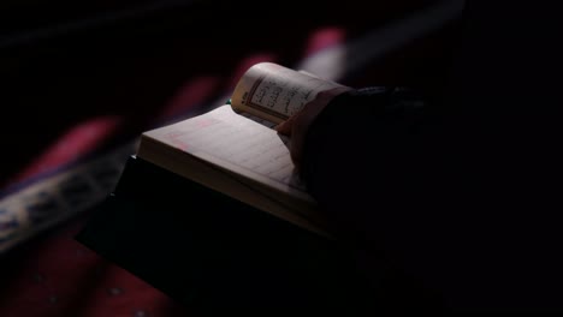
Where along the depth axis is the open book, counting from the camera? I'd estimate 1.083m.
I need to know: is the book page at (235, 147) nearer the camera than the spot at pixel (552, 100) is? no
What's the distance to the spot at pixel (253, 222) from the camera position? I'd say 1.024m.
